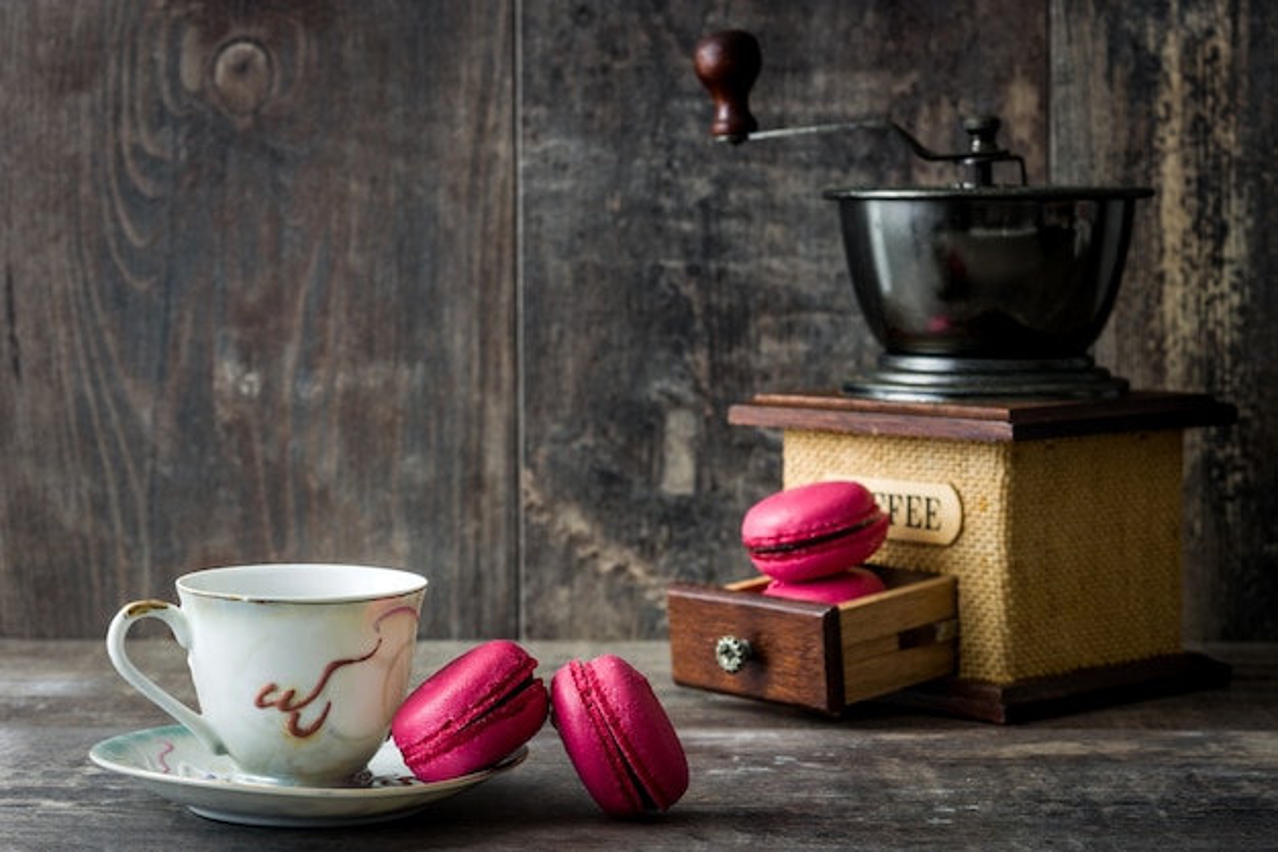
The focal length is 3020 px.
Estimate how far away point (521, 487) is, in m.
1.18
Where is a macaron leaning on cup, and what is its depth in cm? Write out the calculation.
Position in the image: (472, 712)
Opposite edges: (403, 756), (535, 669)
Apparent size = sqrt((535 - 403)^2 + (756 - 669)^2) = 158 px
True size ≈ 4.4 cm
Depth = focal length * true size / apparent size = 3020 * 4.4 / 158 = 84.1 cm
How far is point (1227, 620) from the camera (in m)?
1.18
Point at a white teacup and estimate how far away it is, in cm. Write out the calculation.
Position in the image: (286, 663)
Opposite edges: (111, 658), (409, 667)
Apparent size = sqrt((409 - 111)^2 + (667 - 658)^2) = 298 px
True size ≈ 8.2 cm
Depth = focal length * true size / apparent size = 3020 * 8.2 / 298 = 83.1 cm
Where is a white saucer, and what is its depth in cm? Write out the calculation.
Position in the image: (264, 799)
Opposite edges: (92, 759), (513, 767)
Apparent size = sqrt((513 - 92)^2 + (767 - 759)^2) = 421 px
True size ≈ 11.6 cm
Depth = focal length * true size / apparent size = 3020 * 11.6 / 421 = 83.2 cm
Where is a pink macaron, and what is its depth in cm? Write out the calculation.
Position in the image: (617, 736)
Opposite edges: (572, 660), (662, 810)
Apparent size = sqrt((662 - 572)^2 + (810 - 660)^2) = 175 px
True size ≈ 4.9 cm
Depth = focal length * true size / apparent size = 3020 * 4.9 / 175 = 84.6 cm
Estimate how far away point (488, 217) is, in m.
1.17
